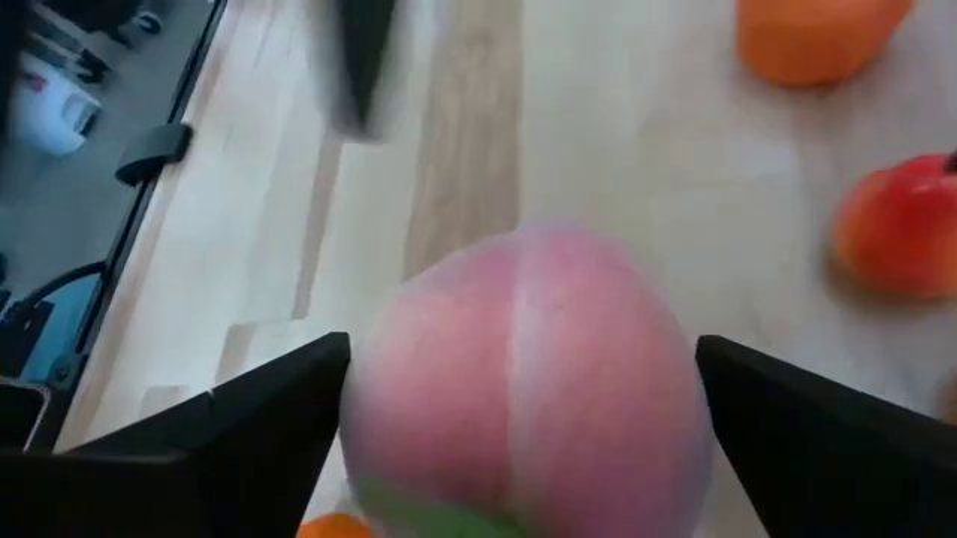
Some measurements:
Query: Q: lateral offset of the peach at 527,410 from the end effector's fingertips.
Result: 0.4 cm to the left.
Query: Tell me the distance from the viewpoint to the peach at 527,410.
Result: About 7.1 cm.
